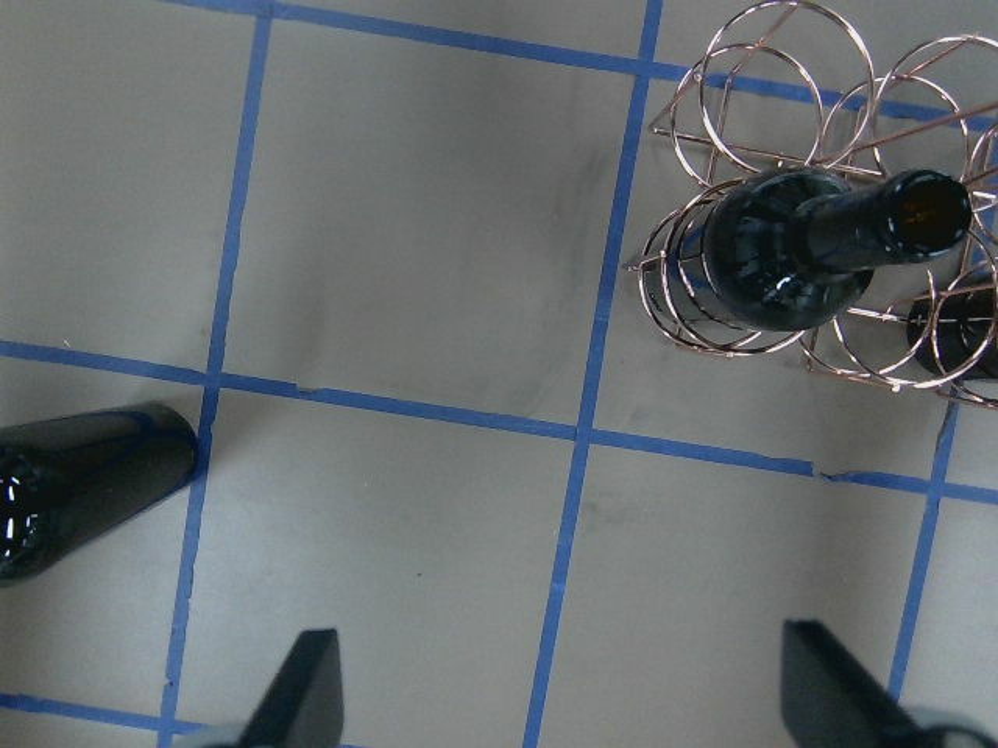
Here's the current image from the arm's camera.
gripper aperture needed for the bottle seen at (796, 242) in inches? It measures about 2.3 in.
